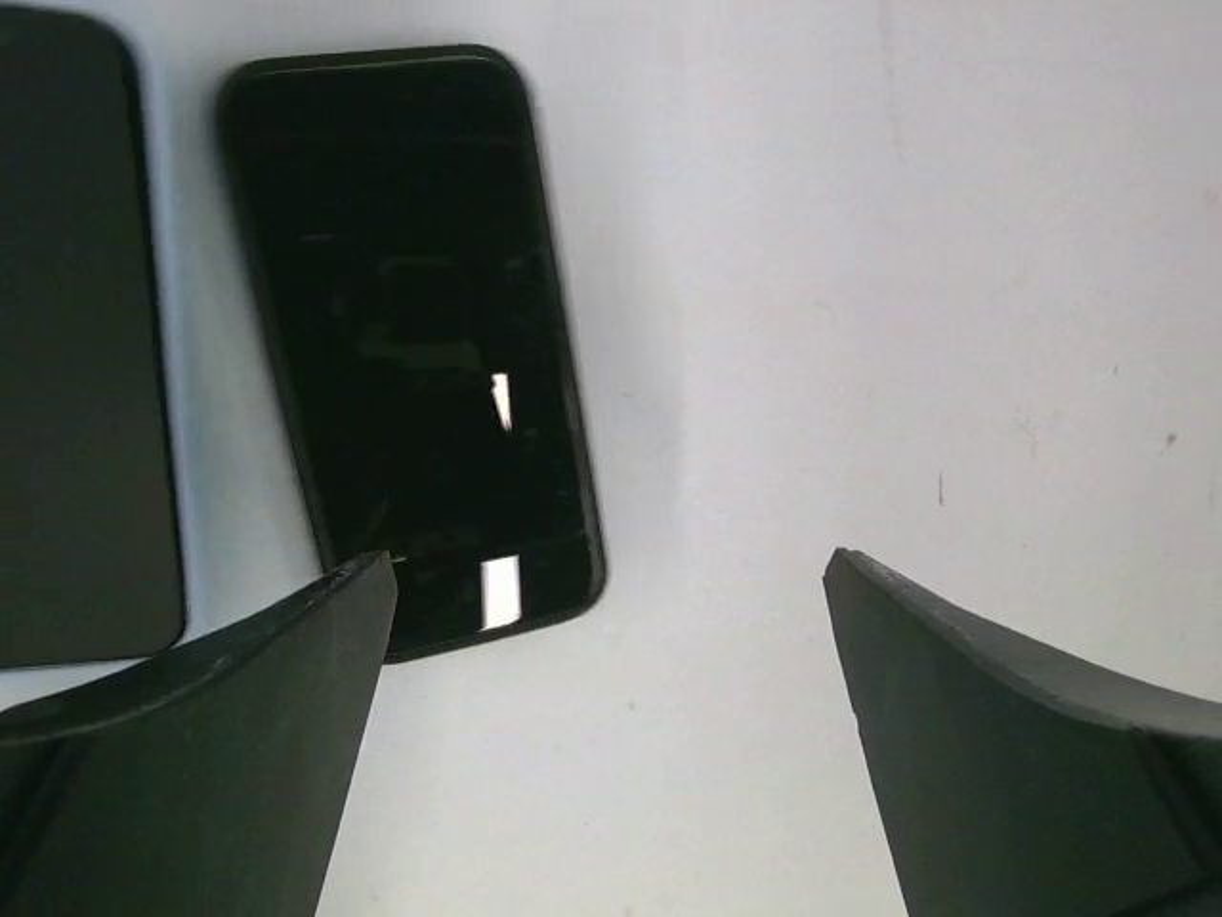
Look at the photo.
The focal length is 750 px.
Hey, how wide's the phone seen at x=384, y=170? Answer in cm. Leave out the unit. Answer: 7
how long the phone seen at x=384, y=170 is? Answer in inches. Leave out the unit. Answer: 6
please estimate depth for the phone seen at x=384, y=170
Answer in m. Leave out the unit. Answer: 0.18
